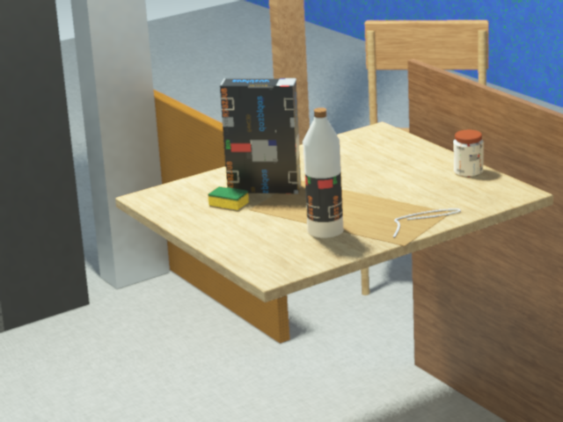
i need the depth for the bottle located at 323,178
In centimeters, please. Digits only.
373

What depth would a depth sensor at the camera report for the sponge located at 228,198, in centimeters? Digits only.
397

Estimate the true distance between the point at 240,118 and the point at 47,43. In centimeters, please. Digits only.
125

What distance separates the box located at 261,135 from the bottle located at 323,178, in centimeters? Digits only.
33

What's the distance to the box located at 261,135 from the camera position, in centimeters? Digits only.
400

